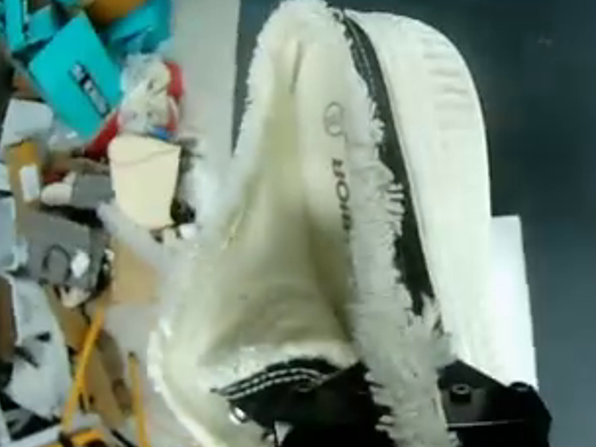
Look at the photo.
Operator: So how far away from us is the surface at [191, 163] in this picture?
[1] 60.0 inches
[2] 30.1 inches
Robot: [1] 60.0 inches
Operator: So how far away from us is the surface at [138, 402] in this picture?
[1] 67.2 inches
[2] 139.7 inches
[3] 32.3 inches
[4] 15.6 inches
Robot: [1] 67.2 inches
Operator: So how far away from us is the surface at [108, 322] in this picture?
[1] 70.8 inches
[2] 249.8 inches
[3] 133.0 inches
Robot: [1] 70.8 inches
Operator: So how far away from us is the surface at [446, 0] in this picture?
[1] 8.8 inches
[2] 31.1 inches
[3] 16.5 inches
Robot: [3] 16.5 inches
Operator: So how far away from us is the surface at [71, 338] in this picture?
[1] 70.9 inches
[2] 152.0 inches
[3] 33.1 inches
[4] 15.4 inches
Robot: [1] 70.9 inches
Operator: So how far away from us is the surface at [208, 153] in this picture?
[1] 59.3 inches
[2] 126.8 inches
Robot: [1] 59.3 inches
